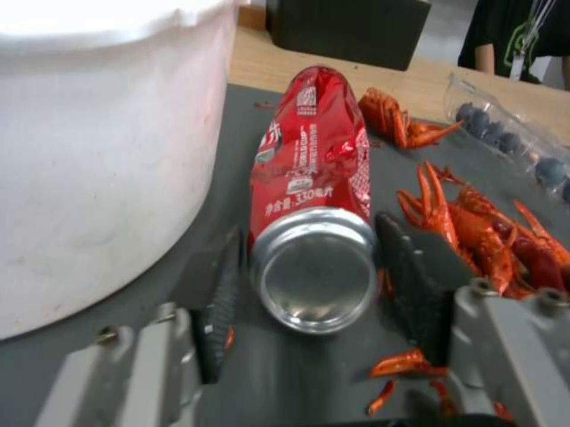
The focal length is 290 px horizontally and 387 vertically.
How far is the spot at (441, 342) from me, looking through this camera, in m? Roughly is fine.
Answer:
0.09 m
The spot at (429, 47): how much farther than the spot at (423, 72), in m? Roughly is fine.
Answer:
1.94 m
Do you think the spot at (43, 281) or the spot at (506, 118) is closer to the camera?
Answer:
the spot at (43, 281)
